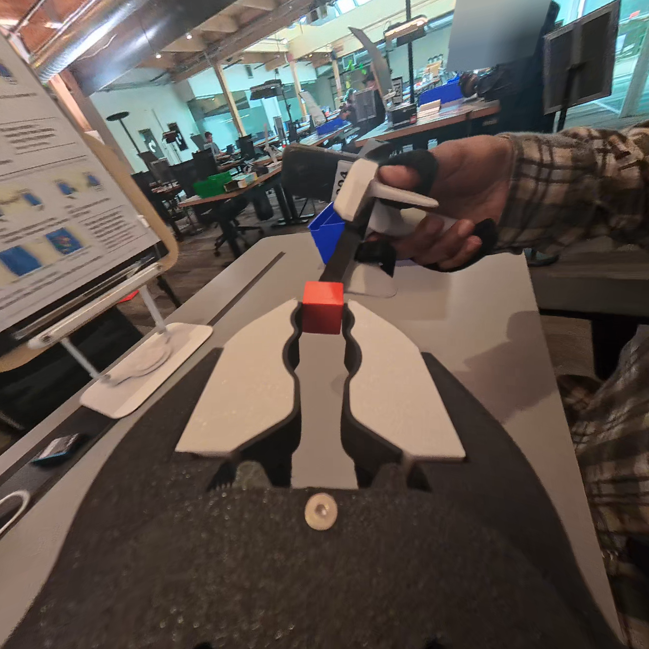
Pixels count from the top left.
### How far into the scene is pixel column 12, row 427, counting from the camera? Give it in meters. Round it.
~0.99 m

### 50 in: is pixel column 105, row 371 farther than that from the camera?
no

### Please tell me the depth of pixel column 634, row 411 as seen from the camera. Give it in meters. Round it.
~0.25 m

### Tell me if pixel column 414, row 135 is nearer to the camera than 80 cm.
no

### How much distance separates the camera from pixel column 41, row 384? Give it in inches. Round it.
~39 in

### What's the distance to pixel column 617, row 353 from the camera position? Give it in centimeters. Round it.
~47 cm

